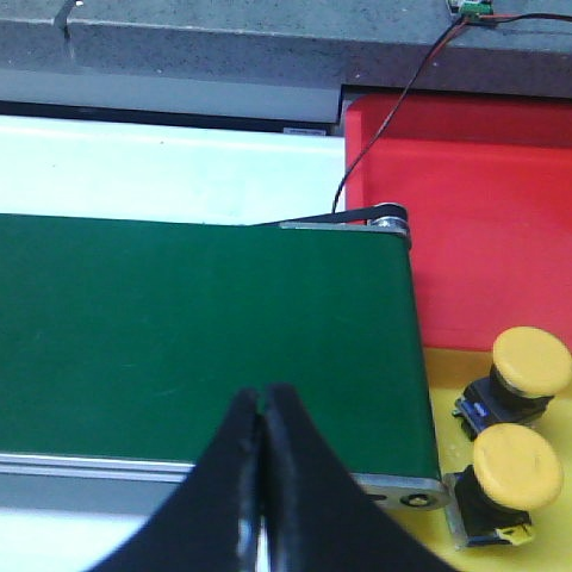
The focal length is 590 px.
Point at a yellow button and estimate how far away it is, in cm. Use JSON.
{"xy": [517, 467], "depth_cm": 25.3}
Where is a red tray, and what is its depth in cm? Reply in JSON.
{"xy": [522, 191], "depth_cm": 47.3}
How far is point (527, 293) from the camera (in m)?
0.407
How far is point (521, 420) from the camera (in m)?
0.309
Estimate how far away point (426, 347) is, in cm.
34.6
